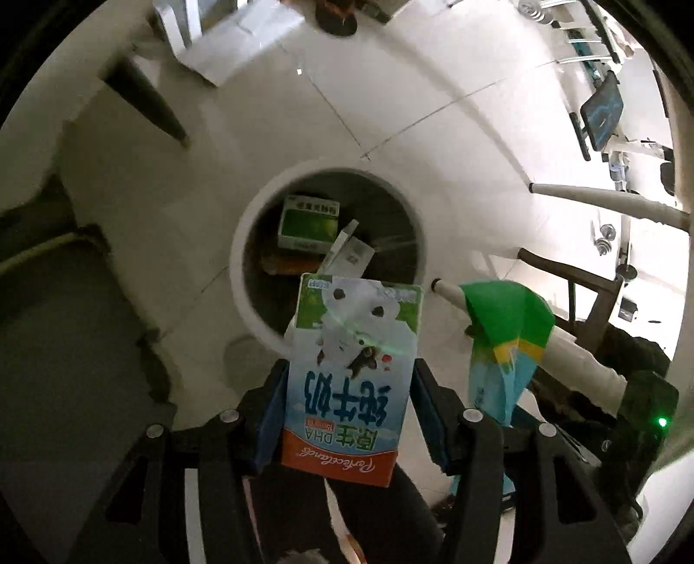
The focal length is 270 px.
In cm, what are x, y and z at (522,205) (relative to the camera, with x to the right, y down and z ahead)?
(60.0, -30.4, 73.0)

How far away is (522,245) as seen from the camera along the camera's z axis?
788 mm

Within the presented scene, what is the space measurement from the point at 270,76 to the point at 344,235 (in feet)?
1.291

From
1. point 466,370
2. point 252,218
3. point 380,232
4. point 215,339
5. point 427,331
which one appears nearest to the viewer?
point 252,218

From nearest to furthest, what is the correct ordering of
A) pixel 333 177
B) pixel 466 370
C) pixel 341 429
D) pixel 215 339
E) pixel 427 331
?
pixel 341 429
pixel 333 177
pixel 215 339
pixel 427 331
pixel 466 370

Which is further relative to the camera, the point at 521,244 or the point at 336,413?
the point at 521,244

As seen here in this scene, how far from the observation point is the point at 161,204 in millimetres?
407

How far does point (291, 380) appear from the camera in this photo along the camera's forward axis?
0.331 feet

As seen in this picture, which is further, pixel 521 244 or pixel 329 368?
pixel 521 244

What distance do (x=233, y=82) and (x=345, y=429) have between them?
1.944ft

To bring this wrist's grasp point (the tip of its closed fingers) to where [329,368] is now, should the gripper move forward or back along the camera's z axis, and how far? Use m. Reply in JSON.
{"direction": "back", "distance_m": 0.031}

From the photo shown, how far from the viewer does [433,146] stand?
560 millimetres

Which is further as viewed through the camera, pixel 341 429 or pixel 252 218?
pixel 252 218

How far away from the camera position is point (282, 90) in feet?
1.342

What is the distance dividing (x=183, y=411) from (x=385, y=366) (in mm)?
690

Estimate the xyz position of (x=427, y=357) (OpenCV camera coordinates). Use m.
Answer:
(0.244, 0.193, 0.769)

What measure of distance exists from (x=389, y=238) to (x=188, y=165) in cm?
40.6

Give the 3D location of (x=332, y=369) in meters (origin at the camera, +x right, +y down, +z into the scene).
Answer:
(-0.006, 0.029, 0.100)

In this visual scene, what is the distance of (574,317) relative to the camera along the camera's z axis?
0.675m

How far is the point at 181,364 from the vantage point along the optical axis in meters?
0.518

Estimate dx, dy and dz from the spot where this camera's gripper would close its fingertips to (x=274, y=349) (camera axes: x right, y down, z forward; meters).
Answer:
(-0.087, 0.032, 0.175)

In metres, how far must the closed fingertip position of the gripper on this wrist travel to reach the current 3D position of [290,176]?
0.218

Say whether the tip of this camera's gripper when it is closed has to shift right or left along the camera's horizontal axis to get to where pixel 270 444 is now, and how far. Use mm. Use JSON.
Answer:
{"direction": "left", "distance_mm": 26}

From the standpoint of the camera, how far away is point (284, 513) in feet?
1.146

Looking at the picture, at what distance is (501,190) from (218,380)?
0.952 meters

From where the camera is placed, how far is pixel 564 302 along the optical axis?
1.071 metres

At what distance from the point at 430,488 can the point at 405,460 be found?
1.787 ft
